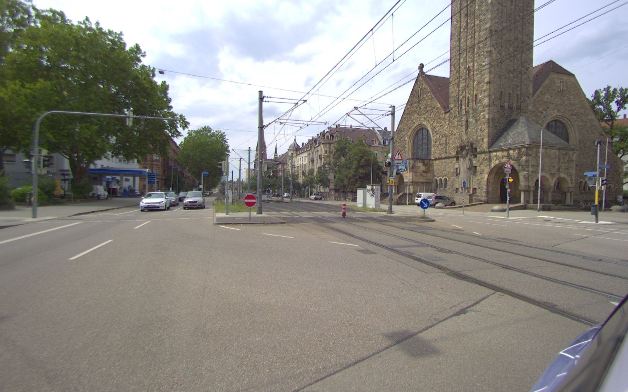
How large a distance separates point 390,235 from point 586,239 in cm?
675

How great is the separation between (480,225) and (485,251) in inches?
331

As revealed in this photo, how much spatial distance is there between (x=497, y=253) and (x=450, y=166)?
4141cm

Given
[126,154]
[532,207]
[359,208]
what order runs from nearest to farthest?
[359,208] → [532,207] → [126,154]

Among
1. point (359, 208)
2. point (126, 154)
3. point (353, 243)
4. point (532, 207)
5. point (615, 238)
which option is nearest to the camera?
point (353, 243)

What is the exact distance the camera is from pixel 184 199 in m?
26.9

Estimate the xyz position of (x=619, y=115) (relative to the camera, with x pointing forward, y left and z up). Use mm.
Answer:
(64677, -61789, 14816)

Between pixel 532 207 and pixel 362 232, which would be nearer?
pixel 362 232

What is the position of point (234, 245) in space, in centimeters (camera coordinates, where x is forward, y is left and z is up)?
(904, 210, -142)

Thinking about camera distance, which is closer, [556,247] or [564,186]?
[556,247]

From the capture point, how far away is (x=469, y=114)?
42735mm

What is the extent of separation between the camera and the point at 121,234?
11331 millimetres

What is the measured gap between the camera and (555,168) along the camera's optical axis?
1387 inches

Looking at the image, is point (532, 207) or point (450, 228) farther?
point (532, 207)

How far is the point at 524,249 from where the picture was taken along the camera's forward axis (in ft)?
28.5

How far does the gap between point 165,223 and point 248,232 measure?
516 centimetres

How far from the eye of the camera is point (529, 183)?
113 ft

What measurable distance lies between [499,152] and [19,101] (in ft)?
161

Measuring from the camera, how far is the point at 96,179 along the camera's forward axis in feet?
227

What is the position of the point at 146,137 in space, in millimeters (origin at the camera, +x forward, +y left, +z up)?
(42446, 21324, 6948)

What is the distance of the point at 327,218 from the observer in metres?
17.9

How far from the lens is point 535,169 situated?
34384 millimetres

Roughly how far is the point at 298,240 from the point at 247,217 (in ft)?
26.2
